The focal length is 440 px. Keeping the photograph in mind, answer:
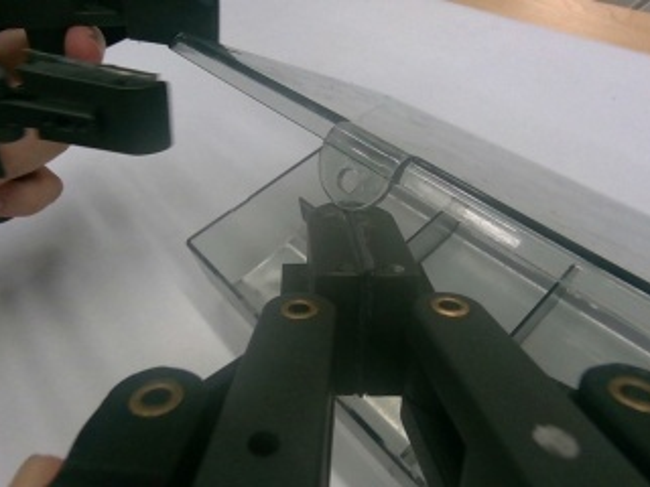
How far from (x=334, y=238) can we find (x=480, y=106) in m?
0.243

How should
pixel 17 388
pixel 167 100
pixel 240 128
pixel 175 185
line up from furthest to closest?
pixel 240 128 > pixel 175 185 > pixel 17 388 > pixel 167 100

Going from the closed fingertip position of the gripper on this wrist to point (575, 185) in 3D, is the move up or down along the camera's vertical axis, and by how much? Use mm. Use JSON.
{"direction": "up", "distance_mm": 38}

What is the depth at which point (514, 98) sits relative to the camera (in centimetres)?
29.6

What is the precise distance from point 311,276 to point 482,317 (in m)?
0.031

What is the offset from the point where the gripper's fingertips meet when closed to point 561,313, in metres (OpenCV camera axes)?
(0.098, 0.025, 0.084)

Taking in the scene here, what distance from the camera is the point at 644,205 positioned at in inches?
8.99

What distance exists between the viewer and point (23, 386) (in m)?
0.208

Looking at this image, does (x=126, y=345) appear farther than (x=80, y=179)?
No

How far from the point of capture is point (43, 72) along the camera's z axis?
121 mm

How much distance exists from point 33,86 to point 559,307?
21.5 centimetres

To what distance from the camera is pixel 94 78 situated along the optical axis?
12.3 cm

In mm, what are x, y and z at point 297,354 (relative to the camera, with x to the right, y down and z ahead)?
(-4, 16, 62)

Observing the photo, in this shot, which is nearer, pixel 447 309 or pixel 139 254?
pixel 447 309

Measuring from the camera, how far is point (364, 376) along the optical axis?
81 mm

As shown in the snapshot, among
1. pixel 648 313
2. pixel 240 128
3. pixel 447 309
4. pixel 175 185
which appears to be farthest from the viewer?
pixel 240 128

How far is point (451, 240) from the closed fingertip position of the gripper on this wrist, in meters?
0.130

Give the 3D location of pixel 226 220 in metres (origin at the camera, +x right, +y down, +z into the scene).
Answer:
(-0.044, -0.011, 0.198)

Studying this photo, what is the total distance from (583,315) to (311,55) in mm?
281

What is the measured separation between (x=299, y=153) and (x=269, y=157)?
2.0cm

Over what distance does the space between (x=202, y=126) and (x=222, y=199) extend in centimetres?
8.3

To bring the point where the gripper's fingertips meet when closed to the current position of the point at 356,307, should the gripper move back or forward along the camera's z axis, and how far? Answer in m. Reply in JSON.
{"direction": "back", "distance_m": 0.032}

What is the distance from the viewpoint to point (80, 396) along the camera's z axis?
201 millimetres

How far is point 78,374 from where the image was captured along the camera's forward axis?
209 mm

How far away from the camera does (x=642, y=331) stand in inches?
7.27

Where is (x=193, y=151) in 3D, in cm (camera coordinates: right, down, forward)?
(-9.1, -6.4, 30.4)
